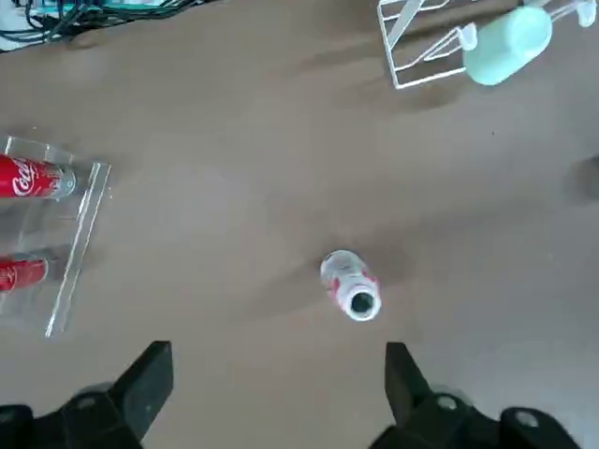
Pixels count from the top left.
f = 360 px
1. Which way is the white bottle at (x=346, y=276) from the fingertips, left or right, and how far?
5.8 cm to the right
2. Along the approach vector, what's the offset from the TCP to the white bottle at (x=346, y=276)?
28.1 cm
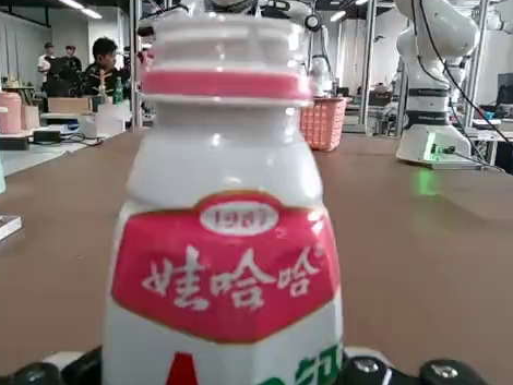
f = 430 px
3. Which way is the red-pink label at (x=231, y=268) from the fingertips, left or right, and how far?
0.5 cm to the right
